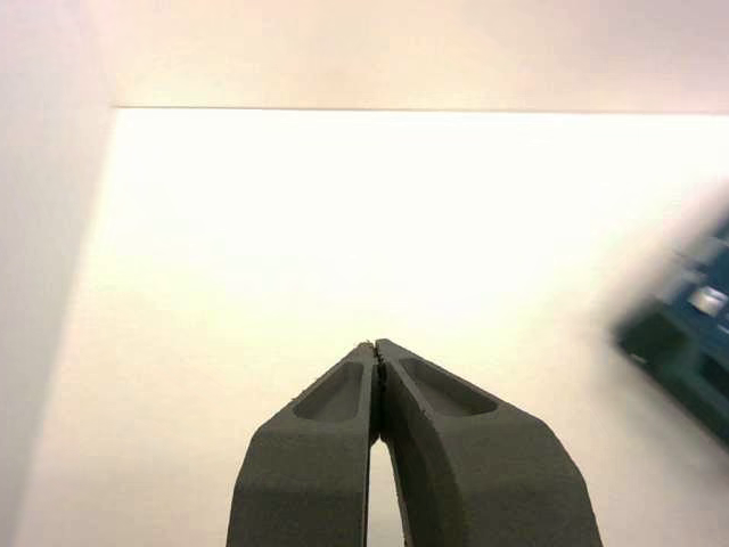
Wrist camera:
Query: please estimate depth for the spot at pixel (558, 199)
Result: Approx. 23.3 in.
Query: Check whether the distance from the camera to the spot at pixel (390, 169) is below 10 in.
Result: No.
Query: how far away is the spot at pixel (394, 26) from the camera in this shot
Result: Approx. 21.3 in.
